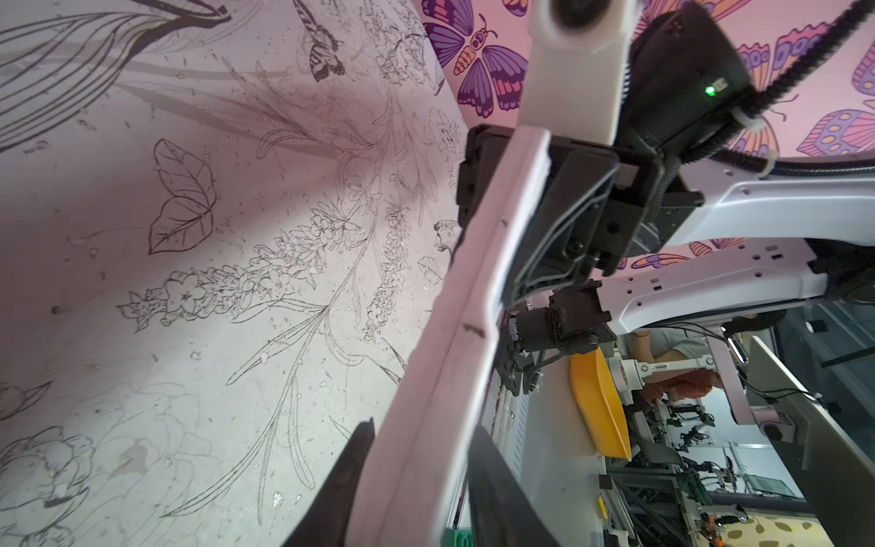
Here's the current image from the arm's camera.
1. Say the depth of the remote at <455, 332>. I need it in centimeters. Number only.
7.6
2. What planar move lines the claw up with the remote at <455, 332>, no forward motion? I need it in centimeters.
0.9 right, 4.0 up
